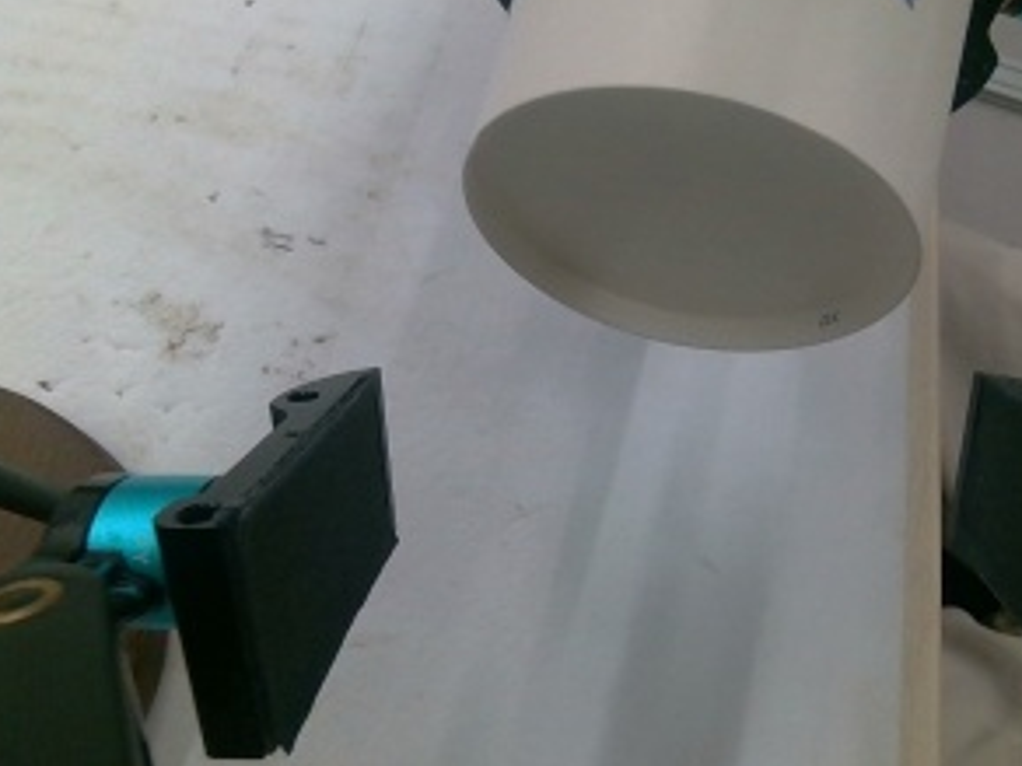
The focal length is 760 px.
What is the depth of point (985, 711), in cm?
29.6
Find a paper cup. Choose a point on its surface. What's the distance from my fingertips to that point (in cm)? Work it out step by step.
Where the fingertips would meet: pixel (670, 456), depth ≈ 11.4 cm
Paper cup: pixel (705, 155), depth ≈ 7.2 cm
Forward = object depth − fingertip depth = 7.2 − 11.4 = -4.2 cm
Right of the fingertips ≈ 0.0 cm
Down from the fingertips ≈ -3.1 cm
Distance = √(forward² + right² + down²) = √((-4.2)² + 0.0² + (-3.1)²) = 5.2 cm
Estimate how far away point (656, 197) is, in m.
0.080
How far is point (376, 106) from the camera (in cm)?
20.8
